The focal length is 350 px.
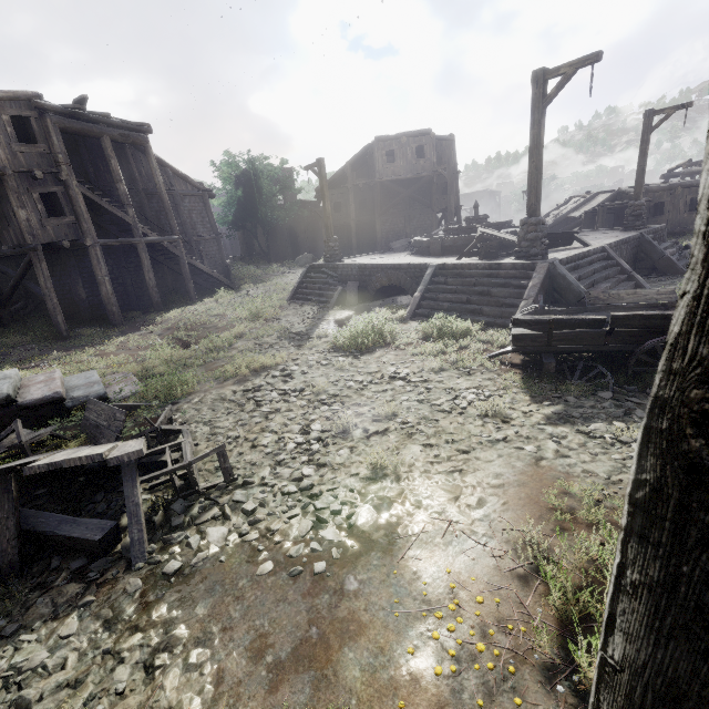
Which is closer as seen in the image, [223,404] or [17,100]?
[223,404]

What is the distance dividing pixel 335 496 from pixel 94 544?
2613mm

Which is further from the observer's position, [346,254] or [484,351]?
[346,254]

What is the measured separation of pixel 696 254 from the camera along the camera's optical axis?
59 centimetres

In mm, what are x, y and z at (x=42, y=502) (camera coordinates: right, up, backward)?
(-4240, -2011, -4820)

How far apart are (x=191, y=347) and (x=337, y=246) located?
8639 millimetres

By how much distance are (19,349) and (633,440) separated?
761 inches

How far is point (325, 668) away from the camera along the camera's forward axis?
2.62 metres

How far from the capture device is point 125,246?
787 inches

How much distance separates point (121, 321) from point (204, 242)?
9.56 meters

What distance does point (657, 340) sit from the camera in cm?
564

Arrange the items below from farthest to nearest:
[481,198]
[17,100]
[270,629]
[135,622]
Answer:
[481,198], [17,100], [135,622], [270,629]

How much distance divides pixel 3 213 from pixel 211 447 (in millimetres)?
16699

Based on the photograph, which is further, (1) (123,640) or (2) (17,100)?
(2) (17,100)

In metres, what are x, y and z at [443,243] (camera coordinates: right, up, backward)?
(3.81, 4.75, -15.13)

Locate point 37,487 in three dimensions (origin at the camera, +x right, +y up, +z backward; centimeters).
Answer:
(-465, -196, -520)

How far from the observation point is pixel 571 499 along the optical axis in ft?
12.7

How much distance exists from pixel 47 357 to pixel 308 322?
32.2 feet

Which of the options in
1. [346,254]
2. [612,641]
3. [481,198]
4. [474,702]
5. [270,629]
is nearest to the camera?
[612,641]

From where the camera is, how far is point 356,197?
109 ft

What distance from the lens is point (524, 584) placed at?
3.04m

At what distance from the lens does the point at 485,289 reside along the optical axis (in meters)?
10.4

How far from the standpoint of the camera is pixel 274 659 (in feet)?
8.92
